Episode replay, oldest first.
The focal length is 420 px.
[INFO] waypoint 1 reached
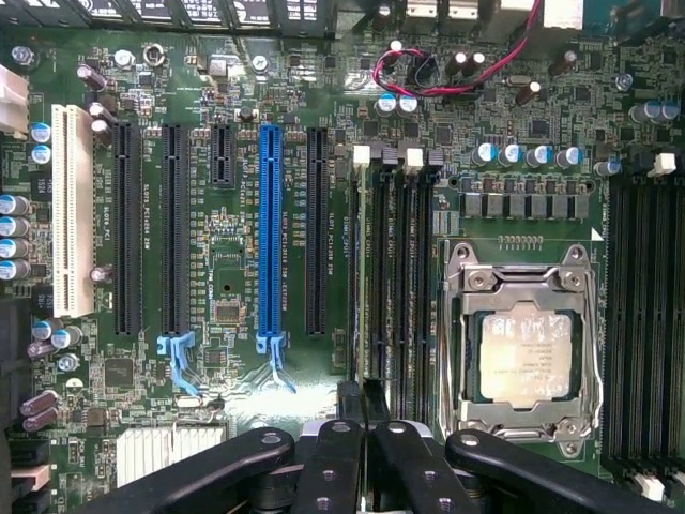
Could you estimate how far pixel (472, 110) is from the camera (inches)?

7.6 in.

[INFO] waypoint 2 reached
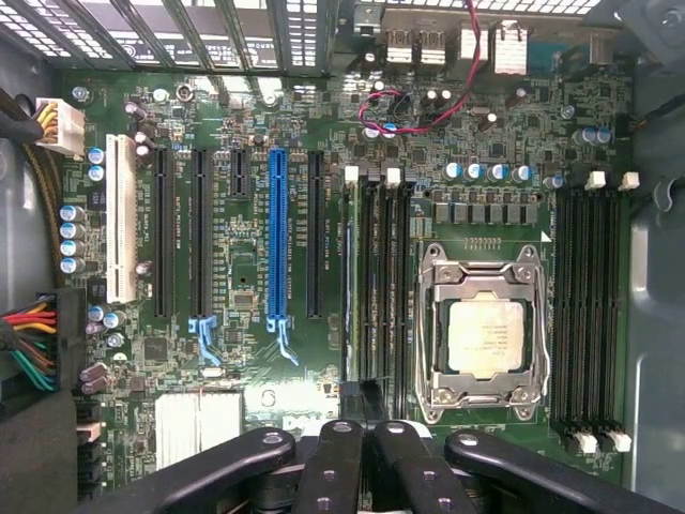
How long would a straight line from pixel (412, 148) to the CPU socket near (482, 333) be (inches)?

4.4 in.

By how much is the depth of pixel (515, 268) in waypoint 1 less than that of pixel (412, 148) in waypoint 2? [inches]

1.7 in.

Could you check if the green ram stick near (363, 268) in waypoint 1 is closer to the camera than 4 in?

Nope.

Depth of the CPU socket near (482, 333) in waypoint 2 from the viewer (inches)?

9.3 in.

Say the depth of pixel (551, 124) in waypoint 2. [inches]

9.6 in.

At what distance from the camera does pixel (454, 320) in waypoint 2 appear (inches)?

9.3 in.

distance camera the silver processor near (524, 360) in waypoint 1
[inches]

7.6 in.

